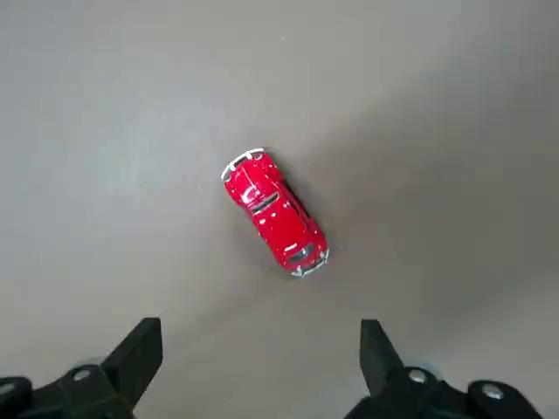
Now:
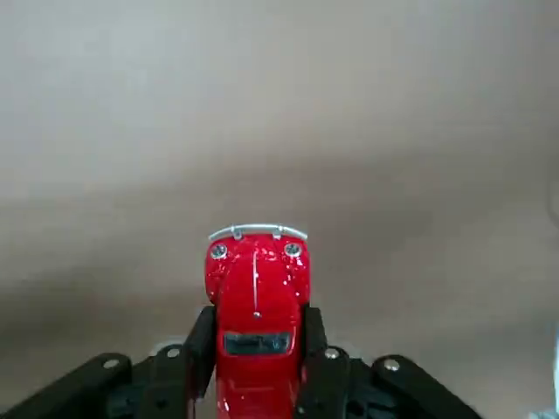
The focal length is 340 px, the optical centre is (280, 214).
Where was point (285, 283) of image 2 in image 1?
moved
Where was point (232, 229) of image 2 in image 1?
moved
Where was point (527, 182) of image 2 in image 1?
out of view
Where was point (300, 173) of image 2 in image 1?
[434, 306]
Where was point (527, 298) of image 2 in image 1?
out of view
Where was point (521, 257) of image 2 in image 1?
out of view
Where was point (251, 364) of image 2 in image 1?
moved
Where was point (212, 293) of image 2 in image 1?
moved
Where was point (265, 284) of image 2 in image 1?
moved
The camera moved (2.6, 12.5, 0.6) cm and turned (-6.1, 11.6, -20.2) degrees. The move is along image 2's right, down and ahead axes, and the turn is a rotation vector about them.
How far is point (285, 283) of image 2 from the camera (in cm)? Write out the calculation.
Match in image 1: it moved, so can't triangulate
Depth ≈ 13.4 cm
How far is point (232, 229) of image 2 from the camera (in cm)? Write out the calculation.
Match in image 1: it moved, so can't triangulate
Depth ≈ 15.3 cm
